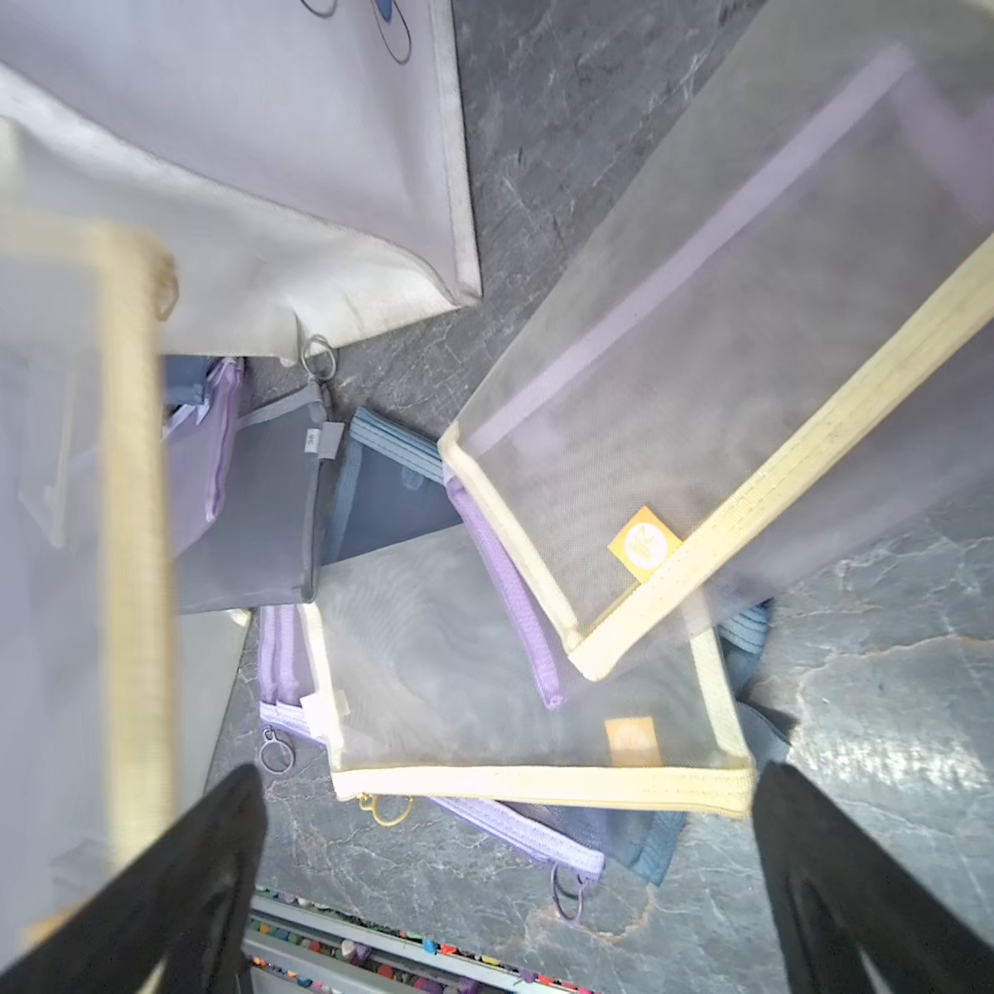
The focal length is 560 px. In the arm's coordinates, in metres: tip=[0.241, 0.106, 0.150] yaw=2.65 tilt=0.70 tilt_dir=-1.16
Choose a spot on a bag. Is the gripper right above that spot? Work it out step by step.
Bag: at (882, 108)
Where the gripper would land: (709, 616)
Offset right in the image ~ 0.047 m
Offset up in the image ~ 0.158 m
Image right, in the arm's axes = (cos(yaw), sin(yaw)) = (cos(2.65), sin(2.65)) = (-0.882, 0.472)
Image up, in the arm's axes = (-sin(yaw), cos(yaw)) = (-0.472, -0.882)
Move = offset right * image right + offset up * image up = 0.047 * (-0.882, 0.472) + 0.158 * (-0.472, -0.882) = (-0.116, -0.117) m
New position = tip + move = (0.241, 0.106) + (-0.116, -0.117) = (0.125, -0.011) m
Length of the move = sqrt((-0.116)**2 + (-0.117)**2) = 0.165 m
Lined up (within 0.02 m)? 0.165 >= 0.02, so no
